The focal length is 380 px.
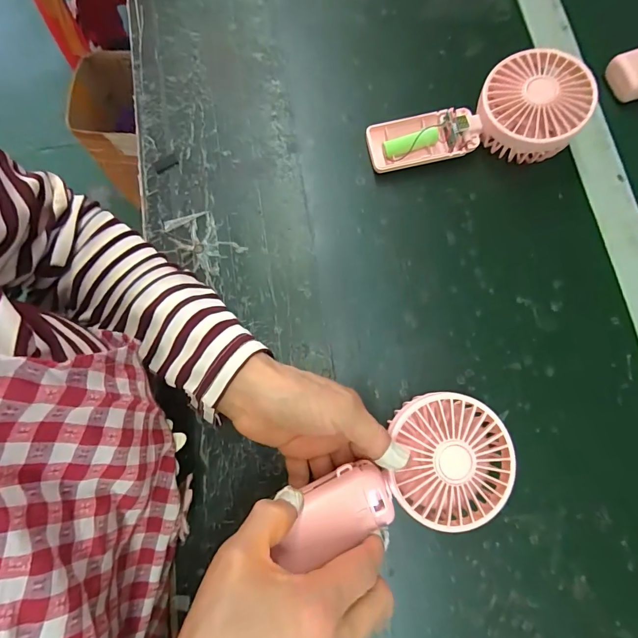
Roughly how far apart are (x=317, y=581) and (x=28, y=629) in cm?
11.9

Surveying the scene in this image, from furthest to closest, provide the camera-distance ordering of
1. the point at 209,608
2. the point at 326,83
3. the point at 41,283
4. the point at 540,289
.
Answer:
1. the point at 326,83
2. the point at 540,289
3. the point at 41,283
4. the point at 209,608

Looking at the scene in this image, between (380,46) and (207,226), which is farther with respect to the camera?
(380,46)

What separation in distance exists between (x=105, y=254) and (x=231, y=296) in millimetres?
101

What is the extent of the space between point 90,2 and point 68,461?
4.351 feet

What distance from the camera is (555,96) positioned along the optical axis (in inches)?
12.25

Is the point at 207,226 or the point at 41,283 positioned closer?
the point at 41,283

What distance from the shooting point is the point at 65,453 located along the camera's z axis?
6.68 inches

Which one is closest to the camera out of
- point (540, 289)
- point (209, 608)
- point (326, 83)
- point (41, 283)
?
point (209, 608)

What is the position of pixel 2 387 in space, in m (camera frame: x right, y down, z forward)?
(-0.122, 0.027, 0.145)

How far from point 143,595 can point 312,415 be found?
14.9 cm

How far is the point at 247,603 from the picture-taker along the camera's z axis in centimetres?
17.8

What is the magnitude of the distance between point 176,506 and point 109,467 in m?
0.068

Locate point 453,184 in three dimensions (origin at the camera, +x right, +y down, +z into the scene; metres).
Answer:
(0.123, -0.123, 0.346)

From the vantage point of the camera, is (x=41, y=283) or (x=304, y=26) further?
(x=304, y=26)

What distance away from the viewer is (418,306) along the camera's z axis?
12.59 inches

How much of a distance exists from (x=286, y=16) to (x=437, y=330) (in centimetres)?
34.3

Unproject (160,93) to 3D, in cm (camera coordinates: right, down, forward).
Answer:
(-15.3, -21.8, 36.5)

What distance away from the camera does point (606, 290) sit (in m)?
0.322

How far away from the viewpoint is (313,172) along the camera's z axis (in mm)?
349

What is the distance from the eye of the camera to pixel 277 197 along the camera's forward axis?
0.347 metres

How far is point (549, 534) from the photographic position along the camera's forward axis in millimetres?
284

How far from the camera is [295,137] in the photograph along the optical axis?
14.01 inches
